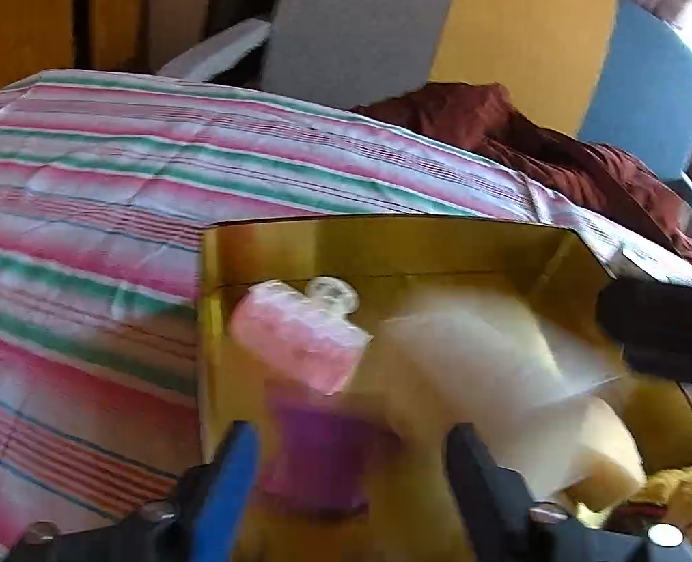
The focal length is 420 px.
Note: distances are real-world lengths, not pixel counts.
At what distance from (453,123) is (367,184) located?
0.826ft

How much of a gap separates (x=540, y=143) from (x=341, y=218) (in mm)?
474

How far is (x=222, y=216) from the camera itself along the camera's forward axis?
1.018ft

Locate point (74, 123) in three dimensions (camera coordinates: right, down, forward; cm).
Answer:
(-30.7, -18.7, 38.1)

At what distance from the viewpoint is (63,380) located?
0.194 metres

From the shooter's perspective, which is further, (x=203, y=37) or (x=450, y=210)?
(x=203, y=37)

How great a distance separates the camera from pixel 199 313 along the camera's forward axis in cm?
18.2

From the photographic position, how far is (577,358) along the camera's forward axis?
0.277 meters

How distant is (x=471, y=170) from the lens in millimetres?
442

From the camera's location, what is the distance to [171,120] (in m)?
0.404

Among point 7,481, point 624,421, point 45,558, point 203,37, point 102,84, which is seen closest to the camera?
point 45,558

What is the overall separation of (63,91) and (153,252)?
1.259 ft

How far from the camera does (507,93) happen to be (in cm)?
58.4

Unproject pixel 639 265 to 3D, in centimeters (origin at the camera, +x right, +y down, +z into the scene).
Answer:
(29.4, -2.2, 34.8)

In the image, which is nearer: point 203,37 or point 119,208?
point 119,208

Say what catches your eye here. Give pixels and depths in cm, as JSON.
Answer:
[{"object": "gold box", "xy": [386, 244], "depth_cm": 27.3}]

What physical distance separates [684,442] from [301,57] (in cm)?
98.1

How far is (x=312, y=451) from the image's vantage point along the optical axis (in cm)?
19.8
